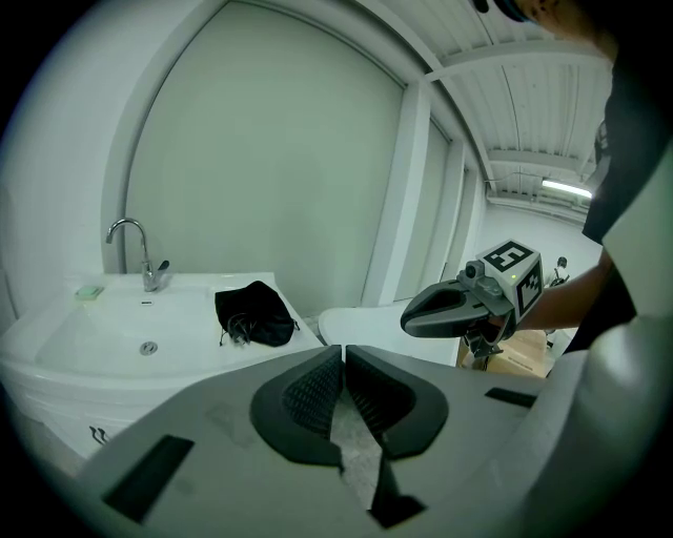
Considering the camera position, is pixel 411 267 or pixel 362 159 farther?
pixel 411 267

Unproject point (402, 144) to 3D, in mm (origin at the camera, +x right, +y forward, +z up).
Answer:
(501, 1007, 973)

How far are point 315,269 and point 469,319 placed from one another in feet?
2.964

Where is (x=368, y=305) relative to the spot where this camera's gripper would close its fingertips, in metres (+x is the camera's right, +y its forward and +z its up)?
(0.249, 1.195, -0.257)

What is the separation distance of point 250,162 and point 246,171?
50 mm

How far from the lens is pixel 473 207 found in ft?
6.404

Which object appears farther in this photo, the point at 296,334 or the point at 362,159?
the point at 362,159

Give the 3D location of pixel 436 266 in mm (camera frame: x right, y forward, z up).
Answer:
(1188, 1734, 26)

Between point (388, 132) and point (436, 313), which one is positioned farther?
point (388, 132)

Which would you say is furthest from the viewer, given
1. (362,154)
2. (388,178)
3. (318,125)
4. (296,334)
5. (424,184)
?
(424,184)

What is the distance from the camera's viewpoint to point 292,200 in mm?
781

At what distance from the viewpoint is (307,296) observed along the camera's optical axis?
3.368 feet

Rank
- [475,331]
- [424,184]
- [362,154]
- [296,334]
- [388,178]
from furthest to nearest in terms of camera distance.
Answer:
[424,184]
[388,178]
[362,154]
[296,334]
[475,331]

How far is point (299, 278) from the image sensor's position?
0.950 m

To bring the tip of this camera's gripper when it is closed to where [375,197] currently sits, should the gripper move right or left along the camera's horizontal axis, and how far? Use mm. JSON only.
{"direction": "right", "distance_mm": 271}

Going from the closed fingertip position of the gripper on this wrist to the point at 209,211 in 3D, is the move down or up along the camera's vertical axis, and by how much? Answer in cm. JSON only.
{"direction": "up", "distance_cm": 30.6}

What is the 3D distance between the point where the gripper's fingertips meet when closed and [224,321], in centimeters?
43.3

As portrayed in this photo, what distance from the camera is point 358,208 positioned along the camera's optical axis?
103.8cm

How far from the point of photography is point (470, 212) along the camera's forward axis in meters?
1.954

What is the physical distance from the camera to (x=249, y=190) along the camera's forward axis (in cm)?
64.4

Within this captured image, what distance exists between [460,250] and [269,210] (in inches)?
102.60

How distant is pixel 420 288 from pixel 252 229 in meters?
1.920

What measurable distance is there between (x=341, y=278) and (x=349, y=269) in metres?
0.095

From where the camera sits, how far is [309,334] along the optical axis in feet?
1.343

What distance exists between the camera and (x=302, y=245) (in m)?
0.895

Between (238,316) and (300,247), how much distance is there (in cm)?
59.3

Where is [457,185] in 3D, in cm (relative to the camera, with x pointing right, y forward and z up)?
(141.6, 149.1, 98.5)
